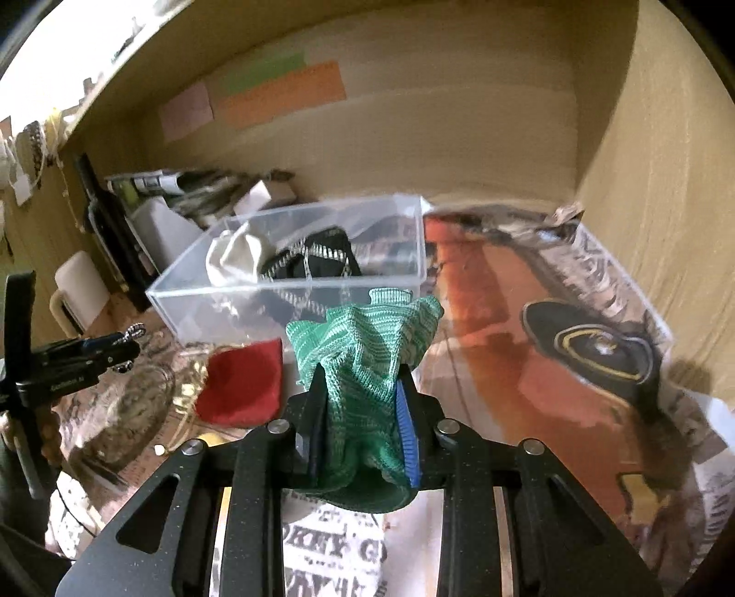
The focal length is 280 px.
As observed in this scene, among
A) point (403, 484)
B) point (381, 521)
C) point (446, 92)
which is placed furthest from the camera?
point (446, 92)

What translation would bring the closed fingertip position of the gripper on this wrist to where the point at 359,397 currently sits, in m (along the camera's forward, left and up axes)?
(-0.034, 0.001, 0.004)

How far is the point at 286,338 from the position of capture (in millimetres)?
234

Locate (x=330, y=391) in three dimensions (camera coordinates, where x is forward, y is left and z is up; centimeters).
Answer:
(9.4, 1.0, -3.0)

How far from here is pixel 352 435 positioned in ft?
0.279

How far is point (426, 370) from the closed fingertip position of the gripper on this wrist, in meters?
0.086

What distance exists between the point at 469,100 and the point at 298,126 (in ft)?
0.799

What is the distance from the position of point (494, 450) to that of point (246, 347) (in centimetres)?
20.5

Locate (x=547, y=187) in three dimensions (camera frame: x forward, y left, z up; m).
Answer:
(0.306, -0.259, 0.162)

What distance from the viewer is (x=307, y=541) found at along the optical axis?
4.32 inches

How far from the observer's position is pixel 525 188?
0.321 meters

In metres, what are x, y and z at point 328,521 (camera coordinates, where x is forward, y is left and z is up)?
(0.120, 0.017, -0.118)

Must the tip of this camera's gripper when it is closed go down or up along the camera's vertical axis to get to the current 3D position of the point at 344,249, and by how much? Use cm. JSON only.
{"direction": "up", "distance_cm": 7.9}

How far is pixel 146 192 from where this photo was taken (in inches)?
13.21

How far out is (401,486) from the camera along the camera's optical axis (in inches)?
3.25

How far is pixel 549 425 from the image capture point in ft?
0.443

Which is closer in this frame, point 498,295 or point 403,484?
point 403,484

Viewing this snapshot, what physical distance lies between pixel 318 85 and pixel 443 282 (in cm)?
31.6

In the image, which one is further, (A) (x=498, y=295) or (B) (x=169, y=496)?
(A) (x=498, y=295)

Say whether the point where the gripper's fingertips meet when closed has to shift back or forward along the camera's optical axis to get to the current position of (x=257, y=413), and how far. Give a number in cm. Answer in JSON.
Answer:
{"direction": "forward", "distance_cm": 4.6}

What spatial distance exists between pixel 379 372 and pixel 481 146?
0.345 metres

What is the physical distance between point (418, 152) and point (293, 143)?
187 millimetres

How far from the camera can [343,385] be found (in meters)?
0.095

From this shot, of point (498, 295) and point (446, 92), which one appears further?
point (446, 92)

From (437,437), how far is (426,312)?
0.238 ft

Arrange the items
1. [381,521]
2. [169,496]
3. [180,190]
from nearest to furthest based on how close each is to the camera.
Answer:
[169,496] → [381,521] → [180,190]

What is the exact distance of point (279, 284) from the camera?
19.2cm
